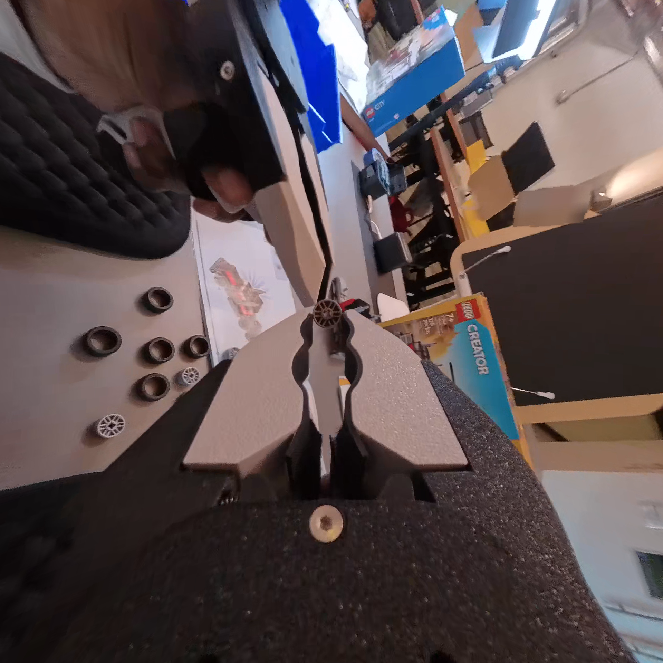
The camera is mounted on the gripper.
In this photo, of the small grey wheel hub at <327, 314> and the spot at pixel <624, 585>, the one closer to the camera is the small grey wheel hub at <327, 314>.
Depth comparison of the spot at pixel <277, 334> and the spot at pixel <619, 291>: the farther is the spot at pixel <619, 291>.
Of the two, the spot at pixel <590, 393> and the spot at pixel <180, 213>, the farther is the spot at pixel <590, 393>.
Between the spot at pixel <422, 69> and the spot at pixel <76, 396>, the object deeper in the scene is the spot at pixel <422, 69>.
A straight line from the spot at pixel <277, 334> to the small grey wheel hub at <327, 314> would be 3.8 centimetres long.
